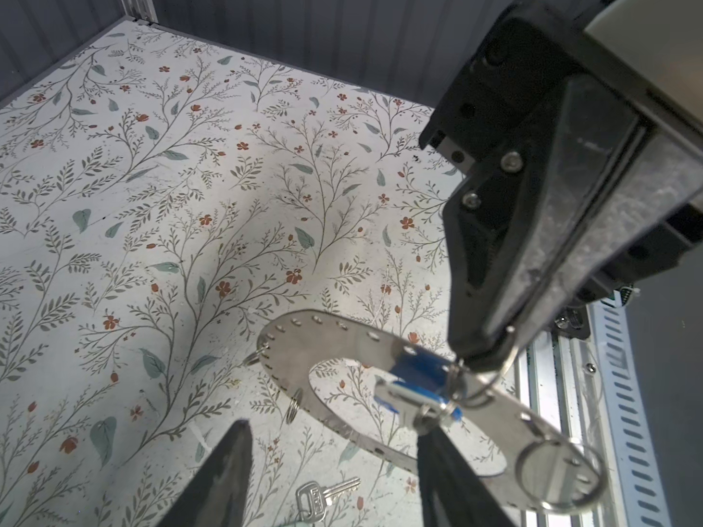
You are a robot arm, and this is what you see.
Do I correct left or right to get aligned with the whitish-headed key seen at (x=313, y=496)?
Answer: Left
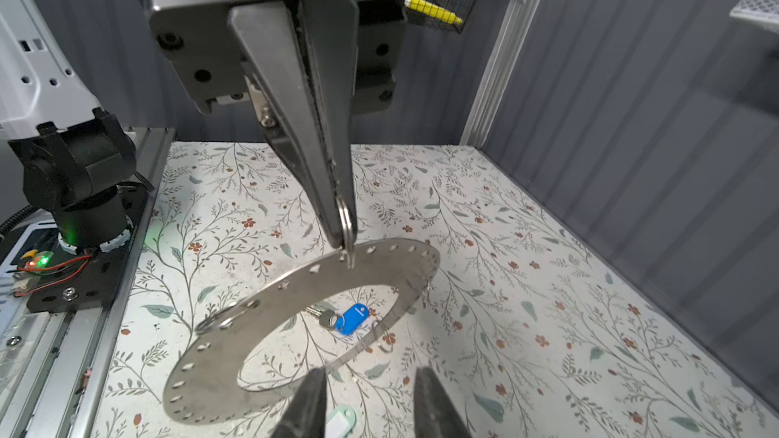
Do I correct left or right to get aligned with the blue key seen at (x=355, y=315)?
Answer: Left
